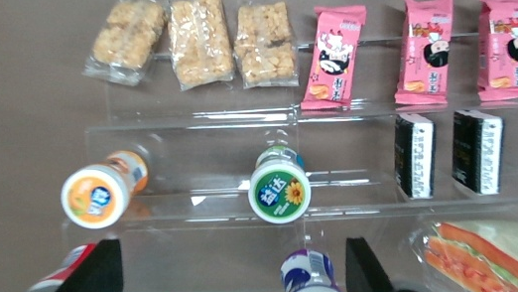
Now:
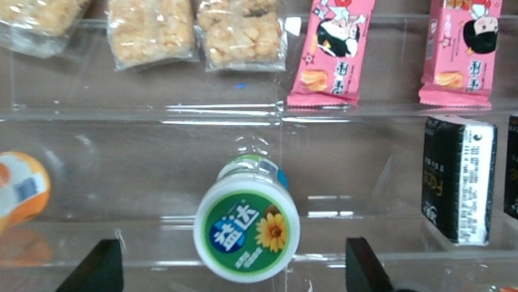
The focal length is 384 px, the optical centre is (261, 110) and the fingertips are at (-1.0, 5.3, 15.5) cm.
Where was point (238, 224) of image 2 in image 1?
[274, 189]
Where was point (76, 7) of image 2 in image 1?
[150, 47]
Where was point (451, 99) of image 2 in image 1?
[418, 99]
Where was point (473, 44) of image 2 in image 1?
[431, 60]
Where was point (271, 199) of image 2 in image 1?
[293, 174]
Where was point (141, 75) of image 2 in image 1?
[196, 92]
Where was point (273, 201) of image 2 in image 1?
[294, 175]
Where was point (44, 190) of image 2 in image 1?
[145, 174]
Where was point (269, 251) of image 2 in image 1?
[293, 204]
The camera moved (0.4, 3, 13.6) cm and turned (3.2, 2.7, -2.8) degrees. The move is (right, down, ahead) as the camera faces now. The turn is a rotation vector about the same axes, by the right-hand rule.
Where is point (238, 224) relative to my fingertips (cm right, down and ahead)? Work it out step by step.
Match in image 1: (274, 189)
Lens distortion: small
Corrected for the turn = (274, 189) rotated by (-3.2, -2.7, 2.8) degrees = (252, 212)
Shift in x = 252 - 238 = 14 px
Pixels from centre = 252 - 261 = -9 px
Depth = (focal length * move right - pixels from centre * move ahead) / shift = (384 * 0.4 - (-9) * 13.6) / 14 = (153.6 - (-122.4)) / 14 = 276 / 14 = 19.7 cm
Right of the camera = (x - centre x) * depth / focal length = (238 - 261) * 19.7 / 384 = -1.2 cm
Down from the camera = (y - centre y) * depth / focal length = (224 - 110) * 19.7 / 384 = 5.8 cm
From the fingertips = (right, down, depth) - fingertips = (-1.2, 5.8, 19.7) - (-1.0, 5.3, 15.5) = (-0.2, 0.5, 4.2) cm
Would the fingertips close on that exact spot? no
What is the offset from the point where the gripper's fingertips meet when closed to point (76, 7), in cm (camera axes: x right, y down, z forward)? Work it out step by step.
Match in image 1: (150, 47)
Lens distortion: small
Corrected for the turn = (150, 47) rotated by (-3.2, -2.7, 2.8) degrees = (134, 62)
Shift in x = 134 - 76 = 58 px
Pixels from centre = 134 - 261 = -127 px
Depth = (focal length * move right - pixels from centre * move ahead) / shift = (384 * 0.4 - (-127) * 13.6) / 58 = (153.6 - (-1727.2)) / 58 = 1880.8 / 58 = 32.4 cm
Right of the camera = (x - centre x) * depth / focal length = (76 - 261) * 32.4 / 384 = -15.6 cm
Down from the camera = (y - centre y) * depth / focal length = (7 - 110) * 32.4 / 384 = -8.7 cm
From the fingertips = (right, down, depth) - fingertips = (-15.6, -8.7, 32.4) - (-1.0, 5.3, 15.5) = (-14.6, -14.0, 16.9) cm
Would the fingertips close on that exact spot? no
